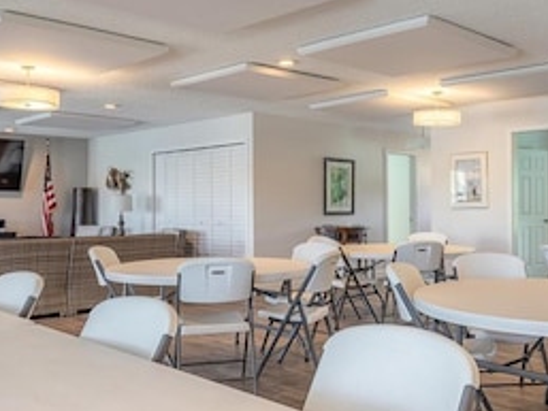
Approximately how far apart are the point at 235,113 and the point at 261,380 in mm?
4518

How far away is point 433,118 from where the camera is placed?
5.77 m

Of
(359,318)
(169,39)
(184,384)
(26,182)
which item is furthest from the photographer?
(26,182)

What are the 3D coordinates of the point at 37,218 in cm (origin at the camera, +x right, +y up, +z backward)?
(-400, -21, -1098)

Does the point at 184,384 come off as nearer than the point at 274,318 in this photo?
Yes

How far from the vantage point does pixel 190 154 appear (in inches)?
351

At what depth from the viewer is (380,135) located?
9.35 meters

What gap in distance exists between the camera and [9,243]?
6.28 m

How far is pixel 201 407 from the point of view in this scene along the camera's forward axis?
126 centimetres

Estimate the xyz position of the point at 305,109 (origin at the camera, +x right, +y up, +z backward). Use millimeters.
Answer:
(415, 1192, -7676)

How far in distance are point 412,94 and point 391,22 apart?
8.97 ft

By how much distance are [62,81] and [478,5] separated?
396 cm

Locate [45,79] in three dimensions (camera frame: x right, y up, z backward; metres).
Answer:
(-2.05, 1.15, -5.82)

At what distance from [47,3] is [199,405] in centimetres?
299

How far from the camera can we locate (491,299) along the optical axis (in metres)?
2.60

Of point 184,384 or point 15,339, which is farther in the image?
point 15,339

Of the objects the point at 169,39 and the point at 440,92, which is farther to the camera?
the point at 440,92

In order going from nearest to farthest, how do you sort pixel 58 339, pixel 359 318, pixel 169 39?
pixel 58 339 → pixel 169 39 → pixel 359 318

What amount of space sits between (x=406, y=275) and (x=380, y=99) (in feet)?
12.8

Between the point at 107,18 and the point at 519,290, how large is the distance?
2.83 meters

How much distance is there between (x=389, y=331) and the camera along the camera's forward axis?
1465 mm

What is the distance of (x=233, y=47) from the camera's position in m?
4.54

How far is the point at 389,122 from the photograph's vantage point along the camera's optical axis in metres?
8.81
